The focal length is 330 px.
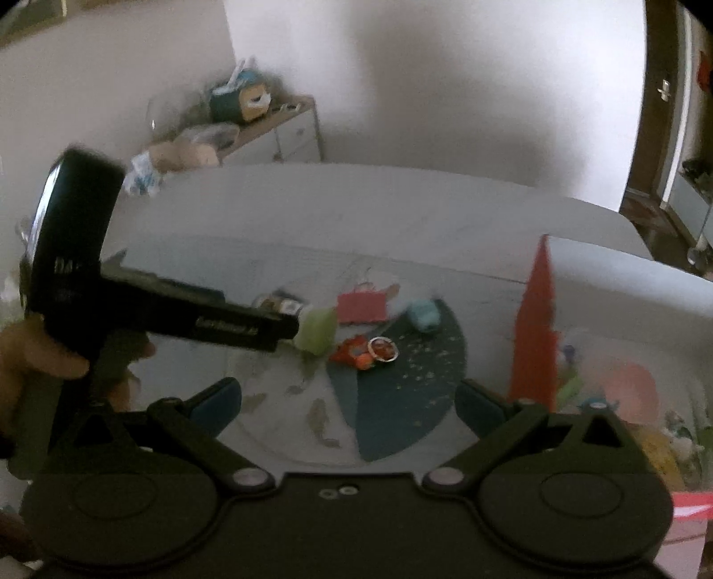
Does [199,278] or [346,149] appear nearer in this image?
[199,278]

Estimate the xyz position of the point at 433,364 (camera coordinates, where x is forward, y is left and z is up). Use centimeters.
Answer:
(27.2, -7.0, -4.9)

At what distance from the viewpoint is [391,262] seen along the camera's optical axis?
0.371 metres

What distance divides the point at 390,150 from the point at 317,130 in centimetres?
27.9

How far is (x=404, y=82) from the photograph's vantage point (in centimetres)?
89.5

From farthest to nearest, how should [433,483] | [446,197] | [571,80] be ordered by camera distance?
[571,80]
[446,197]
[433,483]

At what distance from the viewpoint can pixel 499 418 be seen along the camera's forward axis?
0.303ft

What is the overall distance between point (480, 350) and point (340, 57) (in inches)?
42.40

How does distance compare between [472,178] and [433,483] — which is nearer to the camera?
[433,483]

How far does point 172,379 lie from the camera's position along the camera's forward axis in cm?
29.0

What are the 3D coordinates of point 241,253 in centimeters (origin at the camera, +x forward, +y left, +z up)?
(42.2, 14.4, 7.0)

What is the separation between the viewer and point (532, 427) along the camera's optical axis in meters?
0.073

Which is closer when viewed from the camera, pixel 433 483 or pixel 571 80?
pixel 433 483

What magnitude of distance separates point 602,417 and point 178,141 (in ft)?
3.108

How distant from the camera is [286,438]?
24.0 cm

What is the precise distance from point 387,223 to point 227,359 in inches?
10.42

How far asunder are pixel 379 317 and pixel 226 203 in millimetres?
391

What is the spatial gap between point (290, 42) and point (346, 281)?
1.057 meters

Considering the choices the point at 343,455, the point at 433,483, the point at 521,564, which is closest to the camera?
the point at 521,564

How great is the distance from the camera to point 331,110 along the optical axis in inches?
41.16

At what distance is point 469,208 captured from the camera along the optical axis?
43.9 centimetres

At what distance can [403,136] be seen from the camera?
40.87 inches

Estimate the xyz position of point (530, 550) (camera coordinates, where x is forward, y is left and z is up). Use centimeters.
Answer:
(3.4, -2.7, -3.6)
